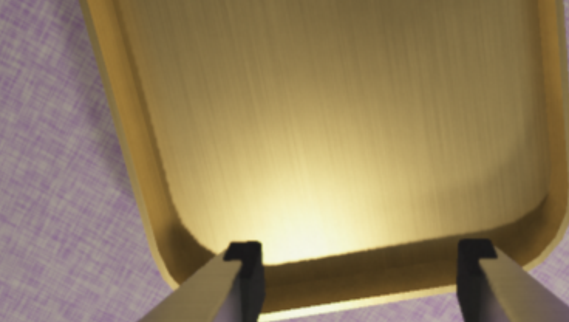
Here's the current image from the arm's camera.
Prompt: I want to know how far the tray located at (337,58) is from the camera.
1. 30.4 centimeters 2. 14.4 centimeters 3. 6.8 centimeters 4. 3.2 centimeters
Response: 1. 30.4 centimeters

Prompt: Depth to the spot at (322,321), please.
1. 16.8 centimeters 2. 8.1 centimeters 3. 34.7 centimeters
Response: 3. 34.7 centimeters

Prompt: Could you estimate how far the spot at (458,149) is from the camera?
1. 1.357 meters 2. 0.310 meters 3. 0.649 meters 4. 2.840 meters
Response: 2. 0.310 meters

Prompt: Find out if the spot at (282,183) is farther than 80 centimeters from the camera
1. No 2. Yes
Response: 1. No

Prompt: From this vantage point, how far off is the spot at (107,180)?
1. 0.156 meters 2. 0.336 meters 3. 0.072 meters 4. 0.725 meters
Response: 2. 0.336 meters

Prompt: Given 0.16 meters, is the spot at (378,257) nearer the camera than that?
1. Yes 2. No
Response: 2. No

